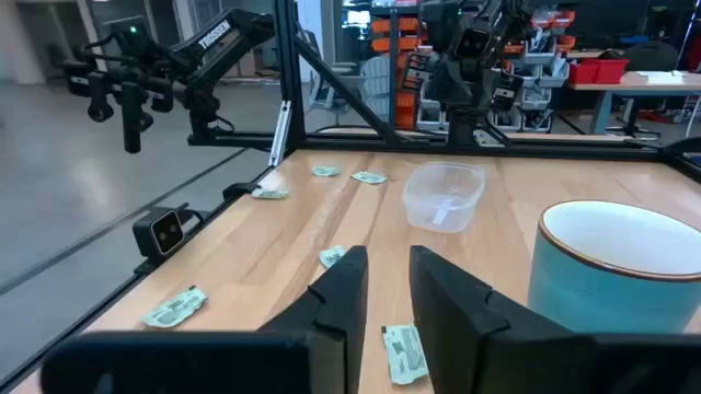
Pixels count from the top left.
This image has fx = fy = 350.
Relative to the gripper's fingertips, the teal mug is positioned 133 millimetres to the right, 46 millimetres down and 69 millimetres forward.
